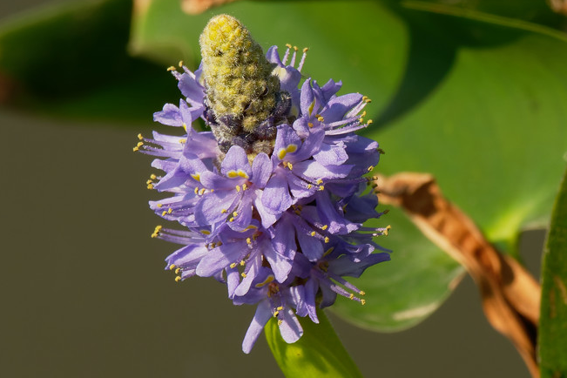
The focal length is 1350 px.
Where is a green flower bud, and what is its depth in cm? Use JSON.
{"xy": [239, 87], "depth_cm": 23.0}
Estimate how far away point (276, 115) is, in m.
0.23
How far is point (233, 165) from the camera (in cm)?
23.0
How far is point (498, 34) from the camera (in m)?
0.33
